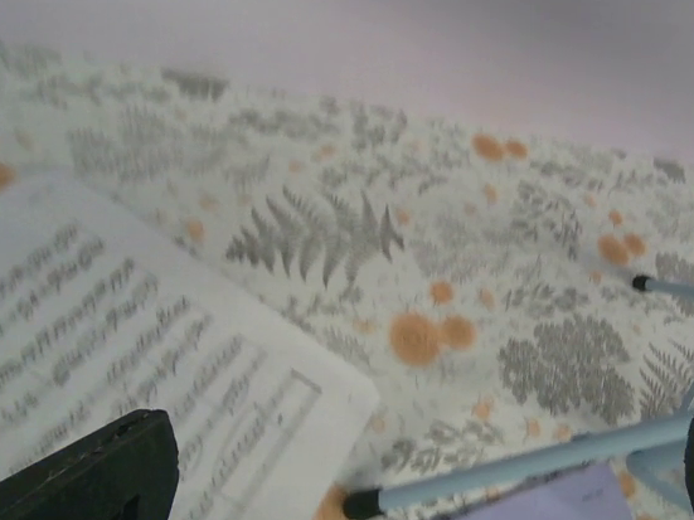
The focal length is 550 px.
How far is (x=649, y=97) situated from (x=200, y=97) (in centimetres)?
49.5

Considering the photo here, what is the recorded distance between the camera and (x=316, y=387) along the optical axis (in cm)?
40.0

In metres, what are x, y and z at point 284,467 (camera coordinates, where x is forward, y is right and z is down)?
(0.367, -0.039, 0.135)

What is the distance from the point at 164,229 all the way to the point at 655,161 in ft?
2.051

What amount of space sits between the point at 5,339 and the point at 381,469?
0.251 m

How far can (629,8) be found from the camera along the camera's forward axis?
1.590 feet

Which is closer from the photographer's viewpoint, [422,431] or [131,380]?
[131,380]

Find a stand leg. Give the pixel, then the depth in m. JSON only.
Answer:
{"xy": [591, 447], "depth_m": 0.283}

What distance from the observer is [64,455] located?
0.262ft

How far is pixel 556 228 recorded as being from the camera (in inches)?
22.15

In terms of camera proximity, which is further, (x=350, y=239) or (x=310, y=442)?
(x=350, y=239)

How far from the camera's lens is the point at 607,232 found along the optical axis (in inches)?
23.04

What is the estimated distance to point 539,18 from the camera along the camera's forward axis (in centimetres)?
49.0

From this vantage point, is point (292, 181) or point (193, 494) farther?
point (292, 181)

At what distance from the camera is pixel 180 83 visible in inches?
20.16

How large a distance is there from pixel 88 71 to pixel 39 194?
134 millimetres

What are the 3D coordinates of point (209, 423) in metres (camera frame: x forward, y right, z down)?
(0.369, -0.087, 0.105)

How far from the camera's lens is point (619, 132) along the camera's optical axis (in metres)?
0.643
